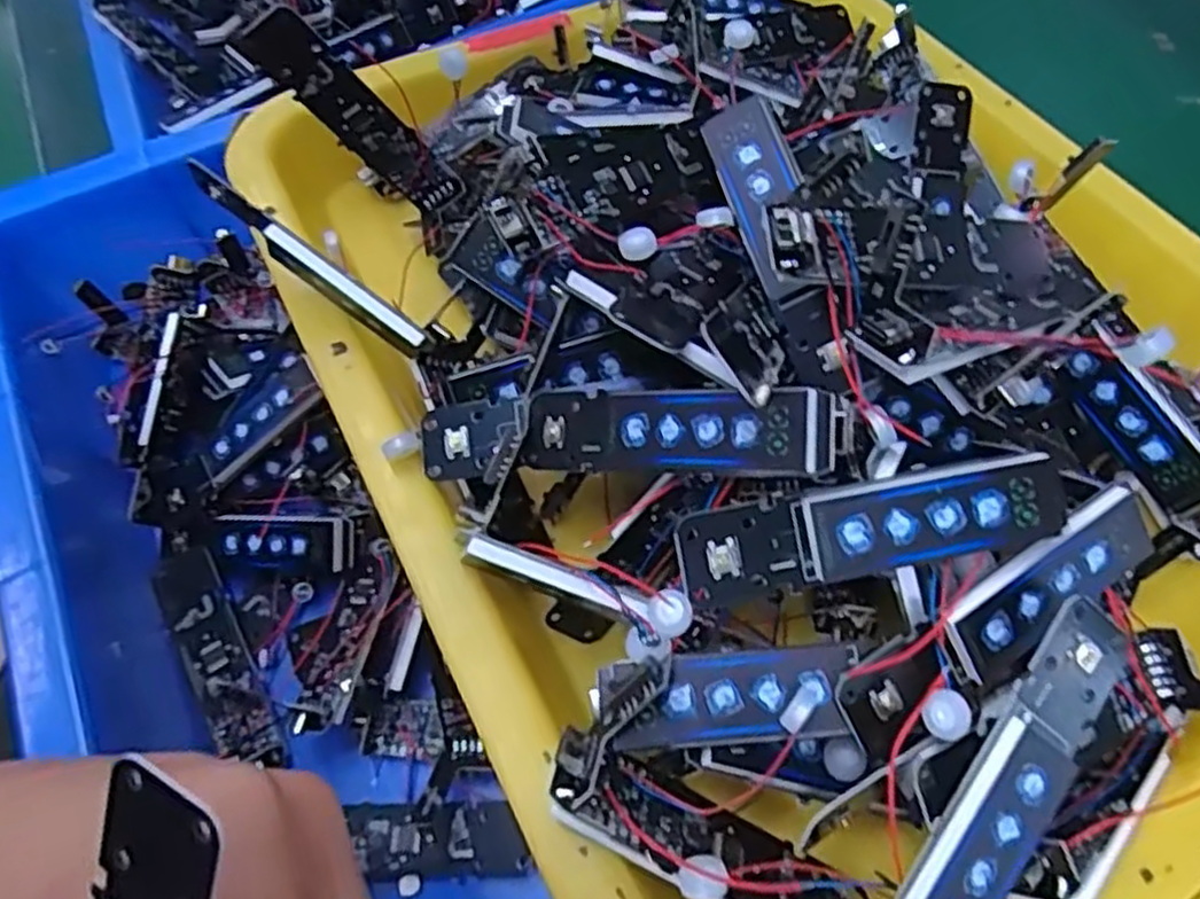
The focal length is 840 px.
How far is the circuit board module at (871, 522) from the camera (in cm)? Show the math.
Opposite edges: (680, 564), (1065, 495)
True size: about 7.9 cm
Apparent size = sqrt((1065 - 680)^2 + (564 - 495)^2) = 391 px
Distance = focal length * true size / apparent size = 840 * 7.9 / 391 = 17.0 cm
